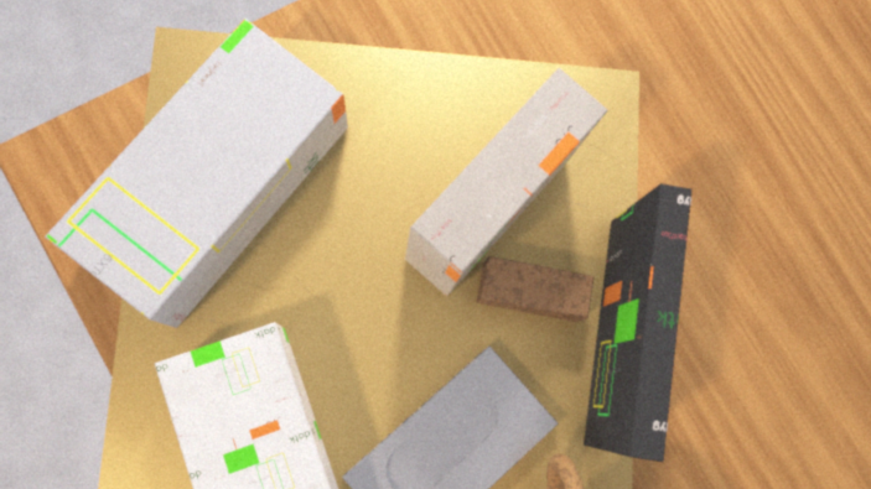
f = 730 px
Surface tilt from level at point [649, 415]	0 deg
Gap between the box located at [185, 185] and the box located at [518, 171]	8.0 cm
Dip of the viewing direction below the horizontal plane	78 deg
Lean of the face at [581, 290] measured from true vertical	90 deg
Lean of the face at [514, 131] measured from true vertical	90 deg
